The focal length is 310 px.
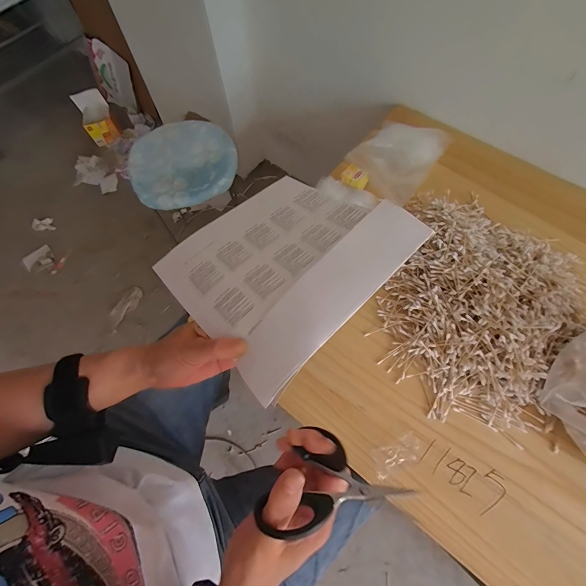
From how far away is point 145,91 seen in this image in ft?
4.475

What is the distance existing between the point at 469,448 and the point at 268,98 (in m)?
1.098

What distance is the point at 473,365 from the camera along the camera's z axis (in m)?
0.501

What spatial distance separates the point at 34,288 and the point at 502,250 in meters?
1.500

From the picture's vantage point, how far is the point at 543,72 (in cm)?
82.4

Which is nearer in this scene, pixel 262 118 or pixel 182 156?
pixel 182 156

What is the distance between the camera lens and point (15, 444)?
0.975 feet

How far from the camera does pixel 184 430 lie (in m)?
0.526

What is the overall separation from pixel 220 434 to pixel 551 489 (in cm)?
78.5

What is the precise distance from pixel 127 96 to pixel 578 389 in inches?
70.89

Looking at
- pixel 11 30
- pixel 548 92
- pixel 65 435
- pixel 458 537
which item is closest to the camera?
pixel 65 435

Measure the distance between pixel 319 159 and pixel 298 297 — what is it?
1.096 m

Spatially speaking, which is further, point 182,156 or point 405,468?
point 182,156

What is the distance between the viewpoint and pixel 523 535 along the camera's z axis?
1.428ft

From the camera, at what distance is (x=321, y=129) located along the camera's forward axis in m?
1.132

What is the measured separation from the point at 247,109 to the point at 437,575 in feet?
4.816

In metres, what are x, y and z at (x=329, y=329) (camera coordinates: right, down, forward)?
(0.031, 0.031, 0.263)

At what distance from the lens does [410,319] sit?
1.844 ft

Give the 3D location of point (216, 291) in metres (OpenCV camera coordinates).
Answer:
(-0.081, -0.001, 0.330)

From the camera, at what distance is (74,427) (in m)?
0.298

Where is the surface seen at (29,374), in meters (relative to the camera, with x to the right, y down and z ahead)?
(-0.253, 0.079, 0.300)

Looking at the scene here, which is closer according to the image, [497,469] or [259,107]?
[497,469]

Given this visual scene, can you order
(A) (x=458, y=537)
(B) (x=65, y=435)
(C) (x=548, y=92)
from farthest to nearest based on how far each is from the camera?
(C) (x=548, y=92)
(A) (x=458, y=537)
(B) (x=65, y=435)
